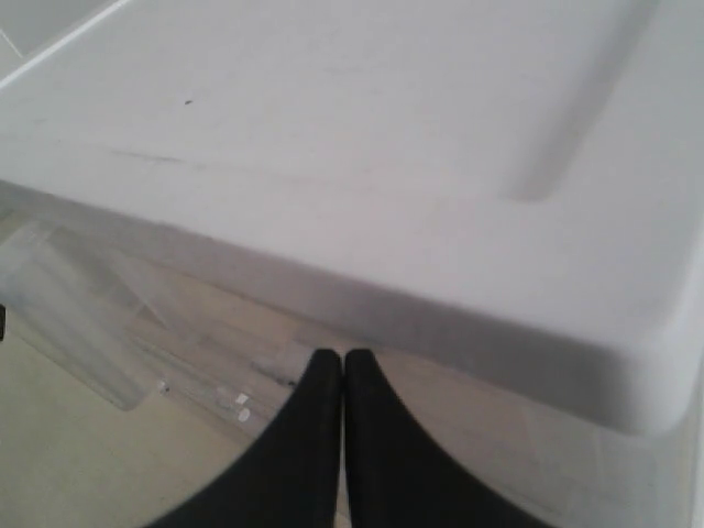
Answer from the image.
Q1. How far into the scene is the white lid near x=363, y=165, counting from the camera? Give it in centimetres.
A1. Approximately 10.9 centimetres.

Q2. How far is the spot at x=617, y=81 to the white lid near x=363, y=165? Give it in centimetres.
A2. About 4.7 centimetres.

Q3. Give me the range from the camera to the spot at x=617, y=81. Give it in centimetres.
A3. About 9.2 centimetres.

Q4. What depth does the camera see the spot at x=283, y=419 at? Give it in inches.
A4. Somewhere near 3.3 inches.

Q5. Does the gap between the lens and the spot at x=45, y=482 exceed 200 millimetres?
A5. yes

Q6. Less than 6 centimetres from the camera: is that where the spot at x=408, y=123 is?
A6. no

